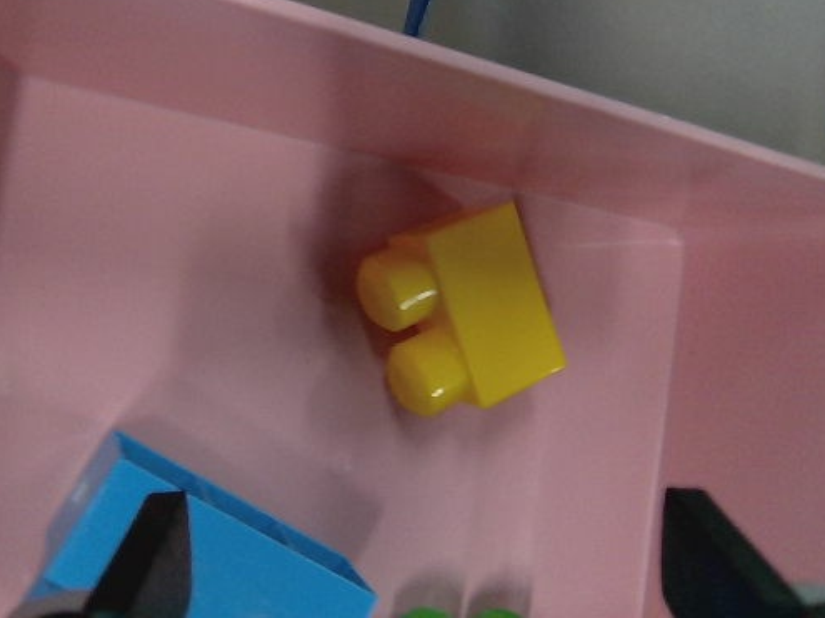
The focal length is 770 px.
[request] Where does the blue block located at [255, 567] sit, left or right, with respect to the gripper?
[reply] Left
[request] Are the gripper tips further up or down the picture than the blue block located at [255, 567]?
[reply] Up
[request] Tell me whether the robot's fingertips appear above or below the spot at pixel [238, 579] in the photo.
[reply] Above
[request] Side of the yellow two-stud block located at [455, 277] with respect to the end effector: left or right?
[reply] Right
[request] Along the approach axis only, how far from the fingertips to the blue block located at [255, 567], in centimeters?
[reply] Approx. 7.1 cm
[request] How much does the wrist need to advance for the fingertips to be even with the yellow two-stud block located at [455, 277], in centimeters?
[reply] Approx. 11.4 cm
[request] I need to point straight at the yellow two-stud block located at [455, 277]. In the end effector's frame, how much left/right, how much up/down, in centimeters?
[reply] 1.8 cm right; 2.6 cm up
